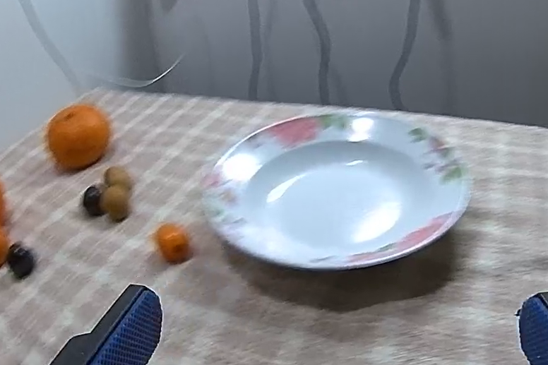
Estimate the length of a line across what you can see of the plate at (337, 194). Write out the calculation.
True span ≈ 17.6 cm
Edge pixels: (203, 190), (470, 190)
Span in the image = 470 - 203 = 267 px
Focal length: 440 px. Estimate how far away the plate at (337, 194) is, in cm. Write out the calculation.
Distance from the camera = focal length · true span / span in the image = 440 · 17.6 / 267 = 29.0 cm
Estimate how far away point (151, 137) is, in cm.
42.4
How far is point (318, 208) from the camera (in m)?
0.30
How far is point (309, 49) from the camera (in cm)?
62.0
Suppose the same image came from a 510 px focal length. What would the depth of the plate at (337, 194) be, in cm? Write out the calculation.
Distance from the camera = focal length · true span / span in the image = 510 · 17.6 / 267 = 33.6 cm
